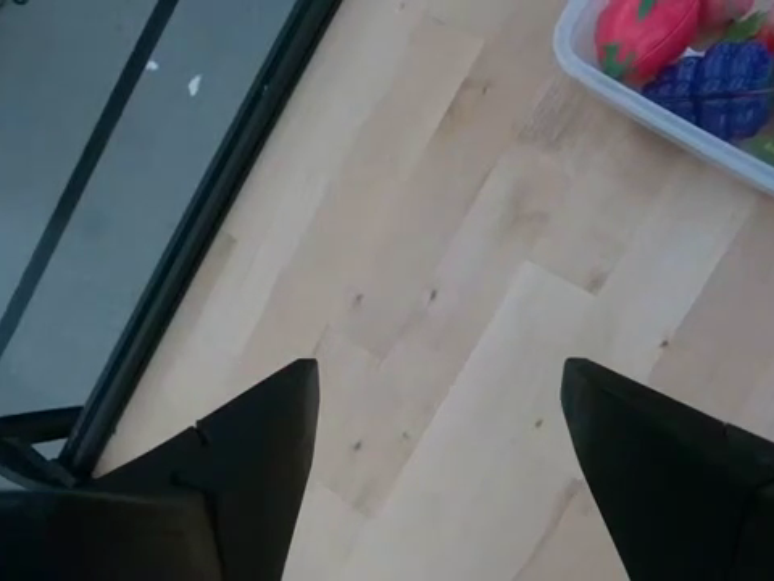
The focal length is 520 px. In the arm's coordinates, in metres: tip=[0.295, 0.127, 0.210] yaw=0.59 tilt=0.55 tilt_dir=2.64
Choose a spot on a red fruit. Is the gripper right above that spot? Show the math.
Red fruit: at (645, 31)
Where the gripper would land: (513, 371)
Offset right in the picture ≈ 0.077 m
Offset up in the picture ≈ 0.175 m
Picture right, in the arm's axes = (cos(yaw), sin(yaw)) = (cos(0.59), sin(0.59)) = (0.831, 0.556)
Picture up, in the arm's axes = (-sin(yaw), cos(yaw)) = (-0.556, 0.831)
Move = offset right * picture right + offset up * picture up = 0.077 * (0.831, 0.556) + 0.175 * (-0.556, 0.831) = (-0.033, 0.188) m
Target = tip + move = (0.295, 0.127) + (-0.033, 0.188) = (0.262, 0.315) m
Length of the move = sqrt((-0.033)^2 + 0.188^2) = 0.191 m
Lined up (within 0.02 m)? 0.191 >= 0.02, so no
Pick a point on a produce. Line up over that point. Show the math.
Produce: at (718, 87)
Where the gripper would land: (513, 371)
Offset right in the picture ≈ 0.109 m
Offset up in the picture ≈ 0.139 m
Picture right, in the arm's axes = (cos(yaw), sin(yaw)) = (cos(0.59), sin(0.59)) = (0.831, 0.556)
Picture up, in the arm's axes = (-sin(yaw), cos(yaw)) = (-0.556, 0.831)
Move = offset right * picture right + offset up * picture up = 0.109 * (0.831, 0.556) + 0.139 * (-0.556, 0.831) = (0.013, 0.176) m
Target = tip + move = (0.295, 0.127) + (0.013, 0.176) = (0.308, 0.303) m
Length of the move = sqrt(0.013^2 + 0.176^2) = 0.176 m
Lined up before moving (within 0.02 m)? 0.176 >= 0.02, so no
